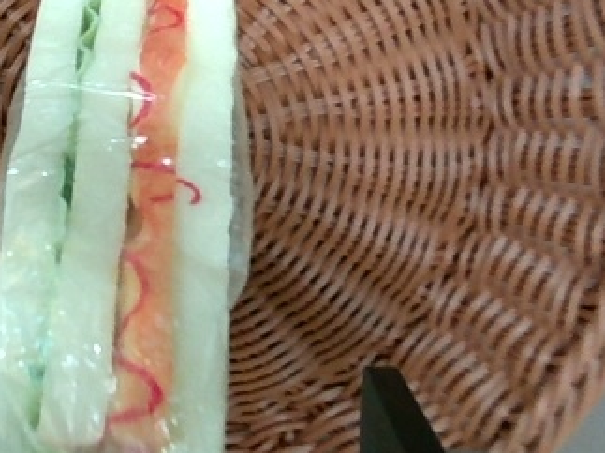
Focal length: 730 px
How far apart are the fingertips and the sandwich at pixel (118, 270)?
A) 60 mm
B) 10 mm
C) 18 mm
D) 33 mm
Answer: D) 33 mm
